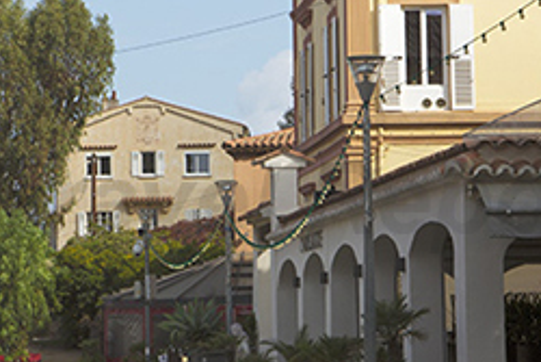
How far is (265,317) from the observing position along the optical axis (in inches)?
1348

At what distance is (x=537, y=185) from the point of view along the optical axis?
1882 cm

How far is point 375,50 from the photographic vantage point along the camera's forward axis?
114ft

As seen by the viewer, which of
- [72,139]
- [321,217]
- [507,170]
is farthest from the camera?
[72,139]

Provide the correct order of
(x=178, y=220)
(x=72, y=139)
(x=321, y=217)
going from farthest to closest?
(x=178, y=220) > (x=72, y=139) > (x=321, y=217)

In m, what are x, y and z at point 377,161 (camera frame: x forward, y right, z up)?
(35.39, 2.39, 0.43)

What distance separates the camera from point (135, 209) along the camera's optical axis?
76632 mm

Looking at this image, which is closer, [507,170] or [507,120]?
[507,170]

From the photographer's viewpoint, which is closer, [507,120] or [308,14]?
[507,120]

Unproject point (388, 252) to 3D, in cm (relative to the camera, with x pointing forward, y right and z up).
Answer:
(2476, 184, -112)

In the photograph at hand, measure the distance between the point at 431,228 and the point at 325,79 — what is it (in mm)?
16581

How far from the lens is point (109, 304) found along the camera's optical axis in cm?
4410

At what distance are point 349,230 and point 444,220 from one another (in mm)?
5698

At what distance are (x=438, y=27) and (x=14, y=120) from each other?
3079 centimetres

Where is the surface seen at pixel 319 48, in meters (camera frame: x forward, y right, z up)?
(38.46, 1.18, 3.21)

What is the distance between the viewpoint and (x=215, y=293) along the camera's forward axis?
44749 millimetres

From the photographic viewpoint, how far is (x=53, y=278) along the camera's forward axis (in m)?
61.0

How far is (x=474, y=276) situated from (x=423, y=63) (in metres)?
16.9

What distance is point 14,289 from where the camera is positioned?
59109 millimetres

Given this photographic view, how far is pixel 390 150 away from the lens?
35562 mm

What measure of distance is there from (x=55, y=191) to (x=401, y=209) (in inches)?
1717

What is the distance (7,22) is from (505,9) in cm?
3307

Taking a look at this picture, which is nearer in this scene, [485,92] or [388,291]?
[388,291]
